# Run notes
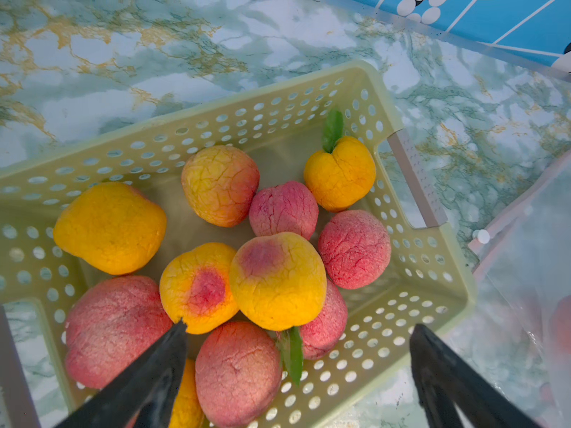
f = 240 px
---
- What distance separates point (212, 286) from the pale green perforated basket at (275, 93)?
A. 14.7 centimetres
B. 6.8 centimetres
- A
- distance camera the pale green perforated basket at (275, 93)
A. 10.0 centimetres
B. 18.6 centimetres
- B
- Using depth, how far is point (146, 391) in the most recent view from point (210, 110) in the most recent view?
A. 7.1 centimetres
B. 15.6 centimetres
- B
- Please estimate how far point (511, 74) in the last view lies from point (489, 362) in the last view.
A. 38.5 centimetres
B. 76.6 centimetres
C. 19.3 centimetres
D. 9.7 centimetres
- A
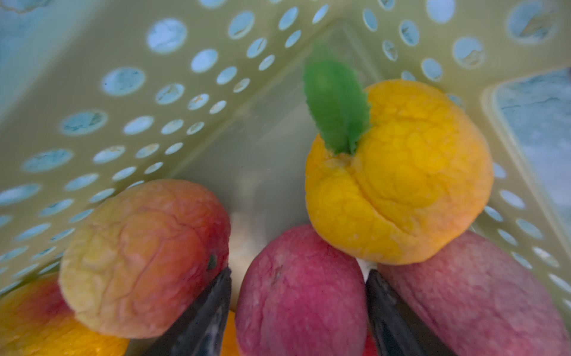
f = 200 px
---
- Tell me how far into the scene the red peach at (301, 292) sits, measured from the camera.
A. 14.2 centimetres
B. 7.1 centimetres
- B
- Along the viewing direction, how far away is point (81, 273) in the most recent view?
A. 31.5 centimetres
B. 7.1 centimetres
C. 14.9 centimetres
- B
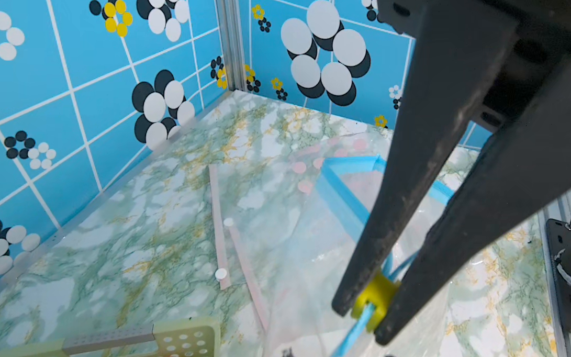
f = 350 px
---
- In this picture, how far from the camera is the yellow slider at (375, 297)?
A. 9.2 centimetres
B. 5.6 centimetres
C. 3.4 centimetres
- A
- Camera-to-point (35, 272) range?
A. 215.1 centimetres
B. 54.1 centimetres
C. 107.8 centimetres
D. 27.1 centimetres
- B
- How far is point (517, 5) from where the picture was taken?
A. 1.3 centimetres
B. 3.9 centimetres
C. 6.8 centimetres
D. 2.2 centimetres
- C
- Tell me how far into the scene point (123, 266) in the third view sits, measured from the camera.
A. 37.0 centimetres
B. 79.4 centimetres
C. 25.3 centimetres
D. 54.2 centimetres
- D
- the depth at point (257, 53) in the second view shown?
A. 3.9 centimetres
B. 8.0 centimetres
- B
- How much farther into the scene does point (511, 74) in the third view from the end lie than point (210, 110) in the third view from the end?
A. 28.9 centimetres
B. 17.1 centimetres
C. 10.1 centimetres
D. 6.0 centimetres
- B
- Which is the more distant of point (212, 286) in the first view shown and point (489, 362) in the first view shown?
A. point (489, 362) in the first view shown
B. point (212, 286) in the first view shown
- A
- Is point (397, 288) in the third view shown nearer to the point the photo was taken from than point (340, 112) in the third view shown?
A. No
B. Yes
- B
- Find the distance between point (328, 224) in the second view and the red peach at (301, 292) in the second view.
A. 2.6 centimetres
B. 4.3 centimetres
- A
